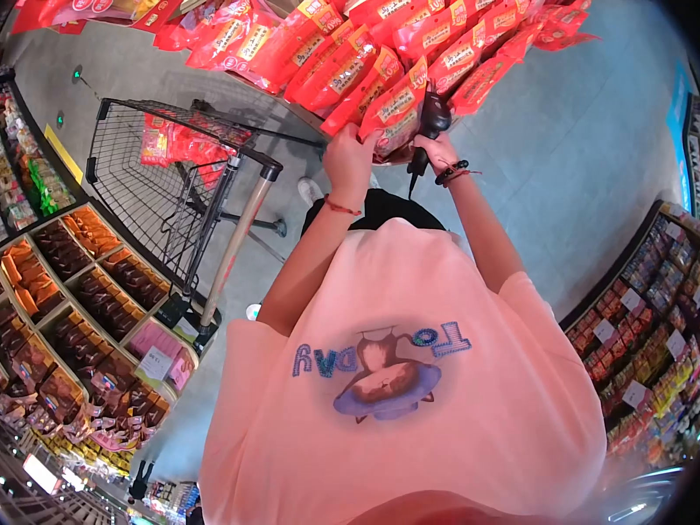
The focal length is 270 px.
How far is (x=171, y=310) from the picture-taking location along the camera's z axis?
1.379 metres

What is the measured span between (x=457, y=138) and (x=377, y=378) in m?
1.316

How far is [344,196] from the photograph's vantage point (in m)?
0.363

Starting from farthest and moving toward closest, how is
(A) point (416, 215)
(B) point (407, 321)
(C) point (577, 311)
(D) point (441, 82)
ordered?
(C) point (577, 311), (A) point (416, 215), (D) point (441, 82), (B) point (407, 321)

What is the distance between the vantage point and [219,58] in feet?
1.104

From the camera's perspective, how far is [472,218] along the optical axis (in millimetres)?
377

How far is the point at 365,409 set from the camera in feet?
0.576

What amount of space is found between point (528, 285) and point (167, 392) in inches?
58.58

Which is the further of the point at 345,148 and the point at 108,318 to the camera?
the point at 108,318

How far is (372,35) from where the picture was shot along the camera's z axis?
0.290 meters

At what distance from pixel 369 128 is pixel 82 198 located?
2.492m

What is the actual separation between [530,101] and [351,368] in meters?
1.566

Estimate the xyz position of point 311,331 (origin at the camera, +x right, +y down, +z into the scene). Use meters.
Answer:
(-0.037, 0.067, 0.255)

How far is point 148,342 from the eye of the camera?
3.650 feet

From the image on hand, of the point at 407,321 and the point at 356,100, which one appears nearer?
the point at 407,321

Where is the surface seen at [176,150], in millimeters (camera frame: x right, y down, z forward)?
(-651, -431, 804)

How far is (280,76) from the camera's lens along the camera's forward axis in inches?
13.33

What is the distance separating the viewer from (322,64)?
1.054 feet

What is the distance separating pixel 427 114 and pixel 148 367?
1521mm

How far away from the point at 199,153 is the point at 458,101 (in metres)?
0.848

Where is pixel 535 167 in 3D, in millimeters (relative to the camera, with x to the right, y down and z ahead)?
(1071, -537, 1202)

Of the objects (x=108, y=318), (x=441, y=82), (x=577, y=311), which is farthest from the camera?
(x=577, y=311)
